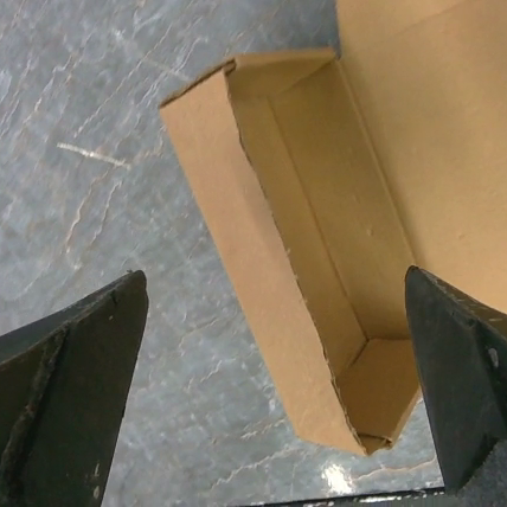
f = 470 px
**How far do I need to slide sideways to line up with the cardboard box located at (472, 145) (cm)?**
10.6 cm right.

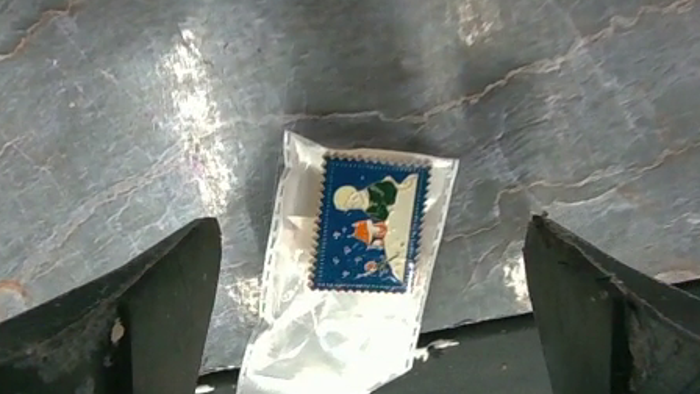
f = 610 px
**How far do I need to slide sideways to line up with the small packet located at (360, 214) (cm)?**
0.3 cm left.

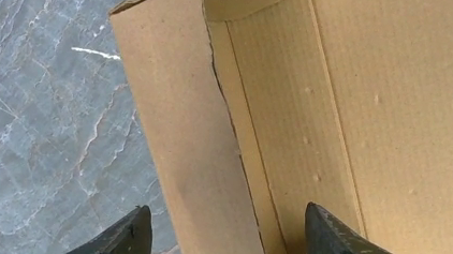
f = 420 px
**How far do I need to slide sideways to line up with the plain brown cardboard box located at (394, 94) (cm)?**
8.8 cm right.

